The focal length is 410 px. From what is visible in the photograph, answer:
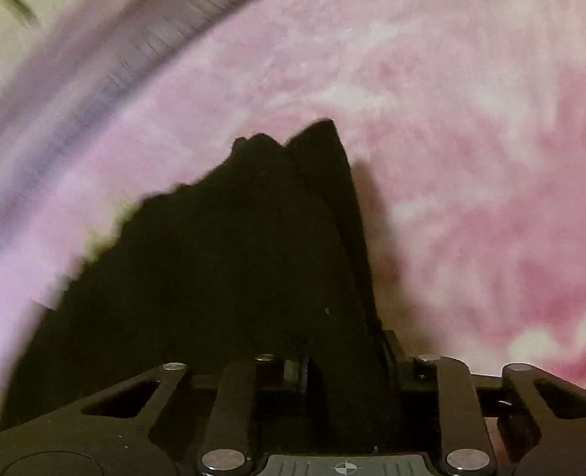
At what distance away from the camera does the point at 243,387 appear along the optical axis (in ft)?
0.272

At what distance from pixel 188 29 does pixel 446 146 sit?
0.581m

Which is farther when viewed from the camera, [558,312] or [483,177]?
[483,177]

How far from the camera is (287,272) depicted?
18.1cm

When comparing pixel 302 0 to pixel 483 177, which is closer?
pixel 483 177

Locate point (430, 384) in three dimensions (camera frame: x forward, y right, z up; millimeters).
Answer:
(88, 31, -34)

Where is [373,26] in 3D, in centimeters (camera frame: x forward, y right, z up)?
(36.4, 7.4, 20.8)

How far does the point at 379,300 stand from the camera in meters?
0.200

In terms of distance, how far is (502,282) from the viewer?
0.169m

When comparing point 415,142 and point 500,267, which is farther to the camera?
point 415,142

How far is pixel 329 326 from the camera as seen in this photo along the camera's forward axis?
0.152m

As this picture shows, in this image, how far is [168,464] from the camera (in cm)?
5.6

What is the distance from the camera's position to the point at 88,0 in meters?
0.553

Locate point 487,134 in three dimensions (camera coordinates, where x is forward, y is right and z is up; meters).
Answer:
(0.218, 0.113, 0.061)

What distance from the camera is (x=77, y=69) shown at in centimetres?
62.5

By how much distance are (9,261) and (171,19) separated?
0.520 metres

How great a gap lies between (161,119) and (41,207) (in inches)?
12.95

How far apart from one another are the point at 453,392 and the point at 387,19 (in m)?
0.379

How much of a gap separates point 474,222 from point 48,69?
73.7 cm

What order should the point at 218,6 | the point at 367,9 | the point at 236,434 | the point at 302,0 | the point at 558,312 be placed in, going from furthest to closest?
the point at 218,6 → the point at 302,0 → the point at 367,9 → the point at 558,312 → the point at 236,434

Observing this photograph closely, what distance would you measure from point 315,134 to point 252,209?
0.183 feet

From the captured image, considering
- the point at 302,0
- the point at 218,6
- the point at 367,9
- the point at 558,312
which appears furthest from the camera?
the point at 218,6

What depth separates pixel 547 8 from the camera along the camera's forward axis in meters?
0.243
